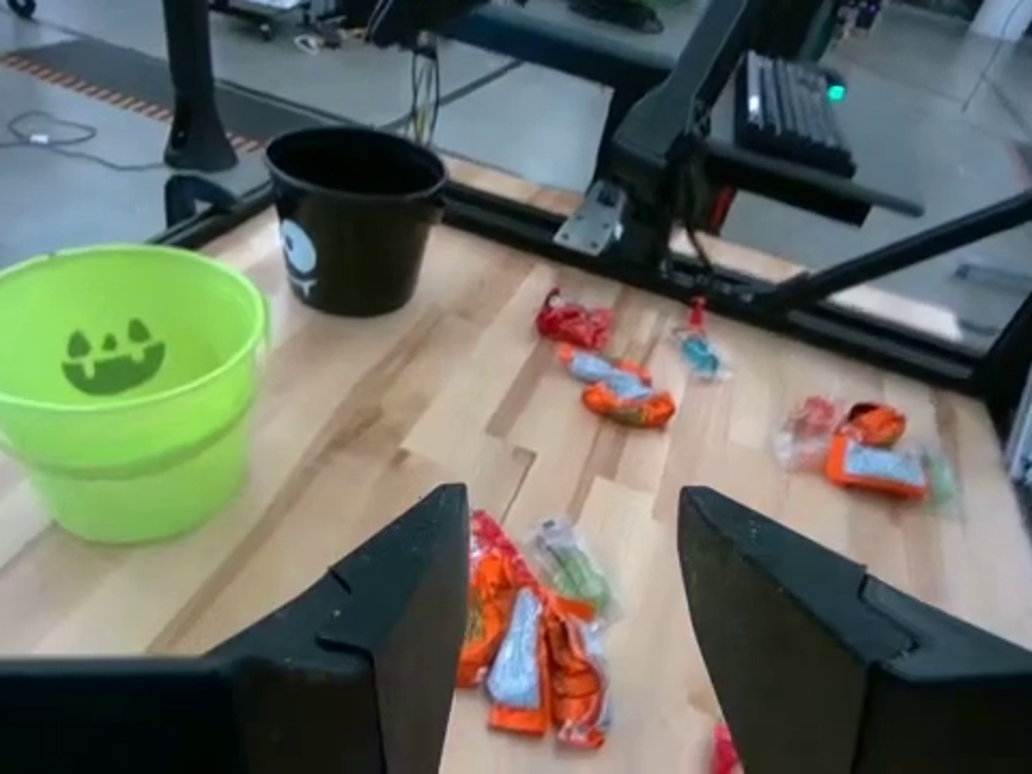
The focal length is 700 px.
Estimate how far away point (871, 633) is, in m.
0.06
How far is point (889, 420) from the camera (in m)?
0.58
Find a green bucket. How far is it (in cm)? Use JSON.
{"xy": [104, 342], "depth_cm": 42.5}
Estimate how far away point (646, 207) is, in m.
0.67
